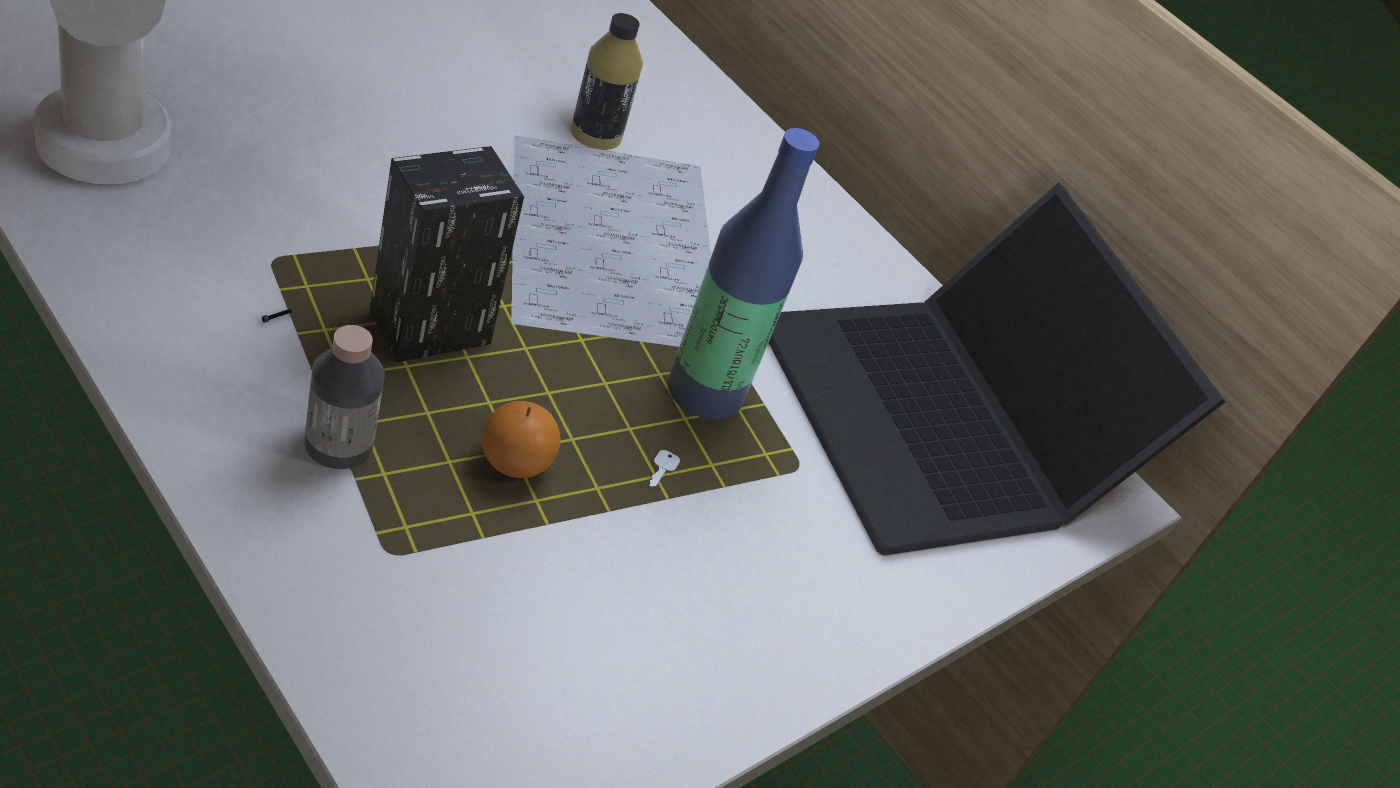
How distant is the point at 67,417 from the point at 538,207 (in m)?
0.974

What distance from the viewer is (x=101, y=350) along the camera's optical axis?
1253 millimetres

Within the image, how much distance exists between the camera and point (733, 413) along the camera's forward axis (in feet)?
4.576

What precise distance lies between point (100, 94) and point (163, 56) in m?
0.218

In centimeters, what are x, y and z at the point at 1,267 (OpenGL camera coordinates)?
(-108.2, 19.6, -228.2)

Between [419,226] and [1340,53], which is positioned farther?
[1340,53]

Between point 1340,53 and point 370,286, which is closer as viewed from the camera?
point 370,286

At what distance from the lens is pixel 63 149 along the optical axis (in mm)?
1361

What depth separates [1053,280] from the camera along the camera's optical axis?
147.6 centimetres

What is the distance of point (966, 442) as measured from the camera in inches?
56.61

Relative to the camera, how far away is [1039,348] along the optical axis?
1466mm

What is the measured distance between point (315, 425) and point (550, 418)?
0.194 m

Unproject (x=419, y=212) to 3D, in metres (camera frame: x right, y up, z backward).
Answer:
(-0.231, 0.149, -1.213)

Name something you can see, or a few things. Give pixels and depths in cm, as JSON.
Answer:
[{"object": "key", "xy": [664, 466], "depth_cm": 132.5}]

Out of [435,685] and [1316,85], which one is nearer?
[435,685]

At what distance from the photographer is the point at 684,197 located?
1.609 m

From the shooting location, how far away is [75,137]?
137.3cm

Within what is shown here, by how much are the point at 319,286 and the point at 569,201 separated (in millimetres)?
301
